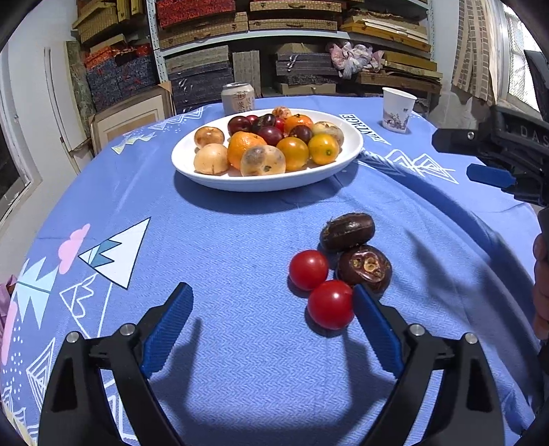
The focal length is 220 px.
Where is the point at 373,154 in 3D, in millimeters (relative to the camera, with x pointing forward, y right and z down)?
(258, 132, -92)

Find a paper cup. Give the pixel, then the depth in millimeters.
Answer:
(398, 109), 326 millimeters

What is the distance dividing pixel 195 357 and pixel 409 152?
1.254ft

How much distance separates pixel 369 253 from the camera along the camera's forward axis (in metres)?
0.14

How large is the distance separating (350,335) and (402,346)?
62 mm

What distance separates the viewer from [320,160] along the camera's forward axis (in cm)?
23.1

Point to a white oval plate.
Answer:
(190,170)

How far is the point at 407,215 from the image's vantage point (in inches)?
7.49

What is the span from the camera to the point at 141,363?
0.05 meters

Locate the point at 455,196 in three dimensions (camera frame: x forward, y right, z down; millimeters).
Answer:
(206, 235, -36)

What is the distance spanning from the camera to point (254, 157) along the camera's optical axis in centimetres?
19.4

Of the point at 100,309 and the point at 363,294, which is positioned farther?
the point at 100,309

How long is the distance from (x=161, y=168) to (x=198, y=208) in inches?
5.64

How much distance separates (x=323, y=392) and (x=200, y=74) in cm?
144.4

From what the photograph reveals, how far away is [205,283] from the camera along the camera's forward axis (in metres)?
0.15

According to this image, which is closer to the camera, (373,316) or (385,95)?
(373,316)

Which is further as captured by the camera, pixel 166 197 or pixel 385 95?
pixel 385 95

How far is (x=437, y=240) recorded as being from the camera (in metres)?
0.16

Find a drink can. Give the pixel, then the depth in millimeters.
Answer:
[238,97], 347 millimeters

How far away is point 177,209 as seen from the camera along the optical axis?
22.2 centimetres
